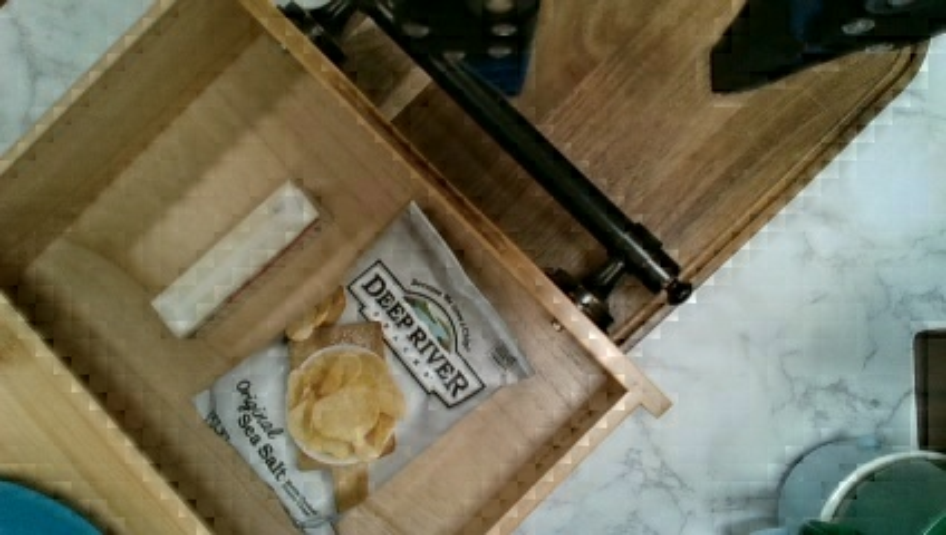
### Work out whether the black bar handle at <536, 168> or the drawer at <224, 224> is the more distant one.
It would be the drawer.

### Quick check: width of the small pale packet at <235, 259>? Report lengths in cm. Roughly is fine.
Probably around 3 centimetres.

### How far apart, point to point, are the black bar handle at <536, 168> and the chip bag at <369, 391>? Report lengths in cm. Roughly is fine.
That's roughly 16 centimetres.

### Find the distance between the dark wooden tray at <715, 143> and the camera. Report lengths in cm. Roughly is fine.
45 centimetres.

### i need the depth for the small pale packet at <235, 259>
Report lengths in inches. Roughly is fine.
Around 17 inches.

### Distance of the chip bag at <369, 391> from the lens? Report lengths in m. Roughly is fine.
Around 0.41 metres.

